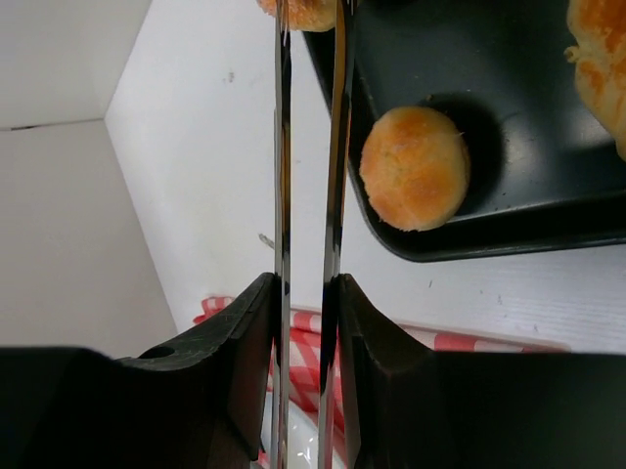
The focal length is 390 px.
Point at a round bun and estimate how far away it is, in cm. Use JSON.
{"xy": [416, 160], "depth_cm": 19.0}
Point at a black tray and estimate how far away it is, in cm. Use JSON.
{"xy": [483, 61], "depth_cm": 18.6}
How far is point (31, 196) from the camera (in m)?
0.737
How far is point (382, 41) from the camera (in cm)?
22.7
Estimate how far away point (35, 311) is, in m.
0.728
